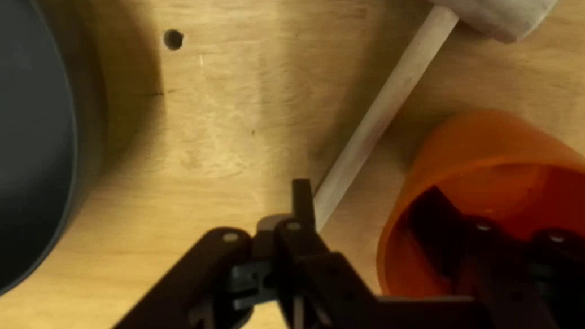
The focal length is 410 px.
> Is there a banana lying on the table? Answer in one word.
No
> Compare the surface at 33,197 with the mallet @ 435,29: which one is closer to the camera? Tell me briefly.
The mallet @ 435,29 is closest.
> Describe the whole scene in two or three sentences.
A black robotic gripper reaches over a light wooden surface, with one of its fingers inside an orange cup-like container on the right. A wooden mallet lies diagonally in the middle with its head near the top edge. A dark grey round container is partly visible on the left.
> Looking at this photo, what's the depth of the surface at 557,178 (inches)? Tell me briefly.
About 7.2 inches.
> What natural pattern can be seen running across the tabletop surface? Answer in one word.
Woodgrain
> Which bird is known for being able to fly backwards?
The hummingbird
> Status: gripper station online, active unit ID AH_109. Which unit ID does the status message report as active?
The active unit ID is AH_109.
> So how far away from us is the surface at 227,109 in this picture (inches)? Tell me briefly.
It's roughly 8.4 inches from the lens.
